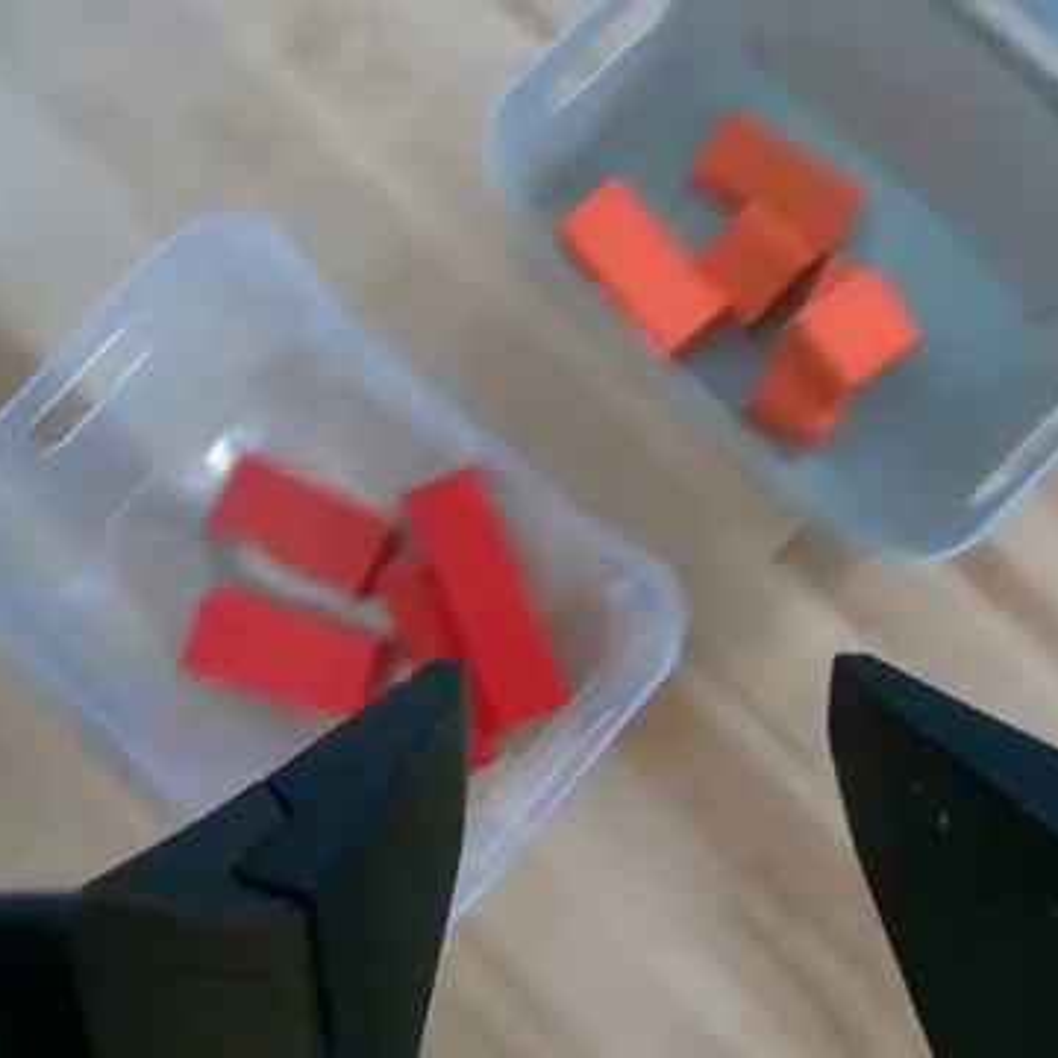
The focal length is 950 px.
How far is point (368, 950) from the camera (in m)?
0.070
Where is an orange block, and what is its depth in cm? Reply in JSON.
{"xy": [615, 236], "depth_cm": 33.4}
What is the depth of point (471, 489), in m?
0.334
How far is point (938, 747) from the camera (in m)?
0.080
